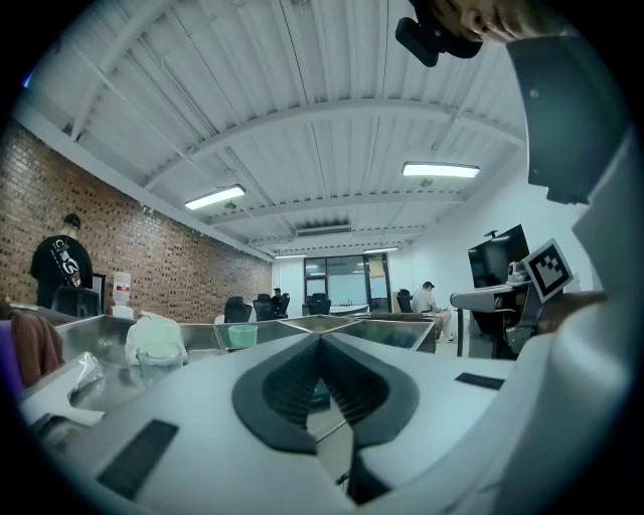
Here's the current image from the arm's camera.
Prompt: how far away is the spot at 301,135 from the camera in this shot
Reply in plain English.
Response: Measured from the camera, the spot at 301,135 is 187.2 cm away.

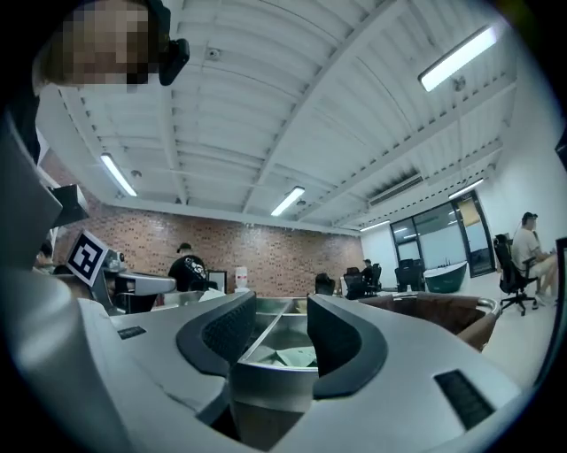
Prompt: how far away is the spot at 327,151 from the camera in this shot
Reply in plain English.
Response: Measured from the camera, the spot at 327,151 is 235.0 cm away.

